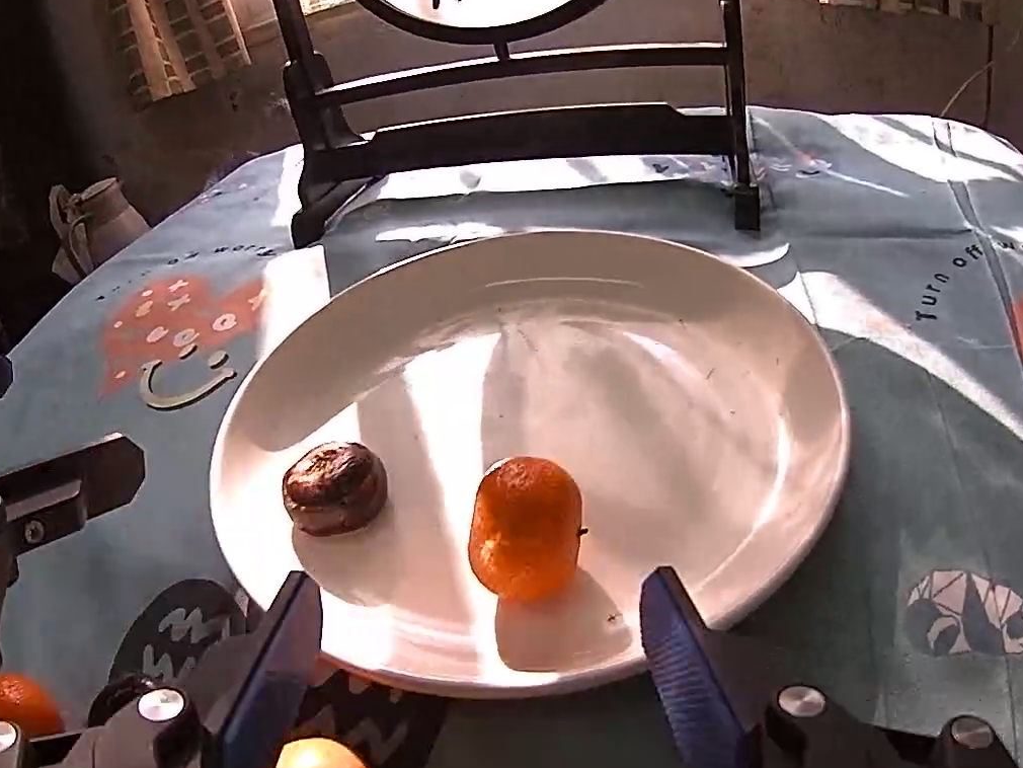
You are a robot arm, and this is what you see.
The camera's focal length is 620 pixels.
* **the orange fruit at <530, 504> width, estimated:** 3.3 centimeters
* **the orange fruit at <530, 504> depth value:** 17.5 centimeters
